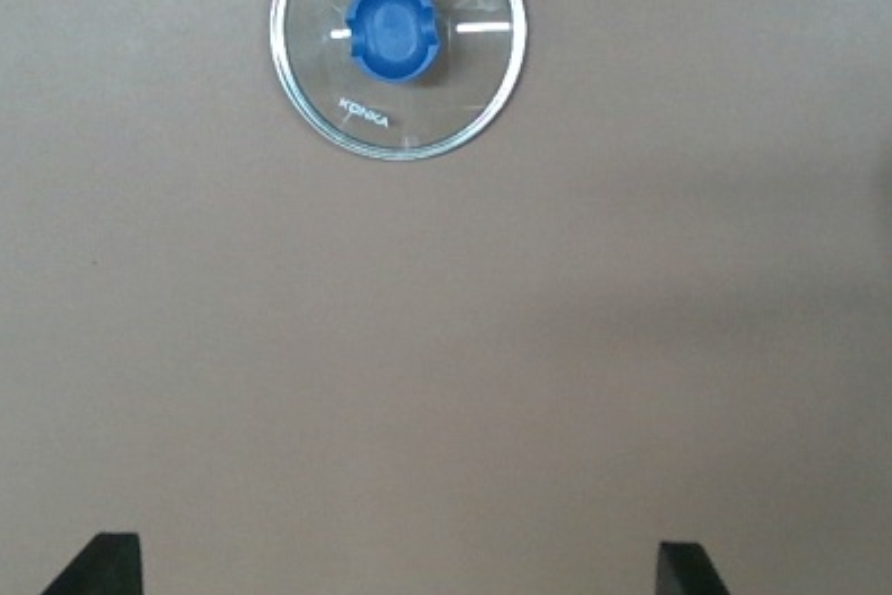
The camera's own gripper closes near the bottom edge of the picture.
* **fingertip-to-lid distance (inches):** 17.1
